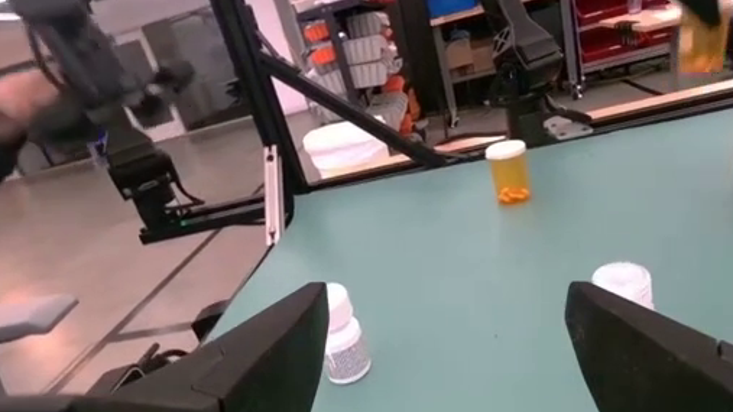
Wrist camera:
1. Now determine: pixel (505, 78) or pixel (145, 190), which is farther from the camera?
Pixel (145, 190)
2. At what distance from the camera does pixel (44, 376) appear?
219.8 cm
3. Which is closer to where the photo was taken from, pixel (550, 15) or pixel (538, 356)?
Pixel (538, 356)
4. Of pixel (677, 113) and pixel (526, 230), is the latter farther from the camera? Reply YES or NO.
NO
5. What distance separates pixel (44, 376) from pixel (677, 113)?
262.1 cm
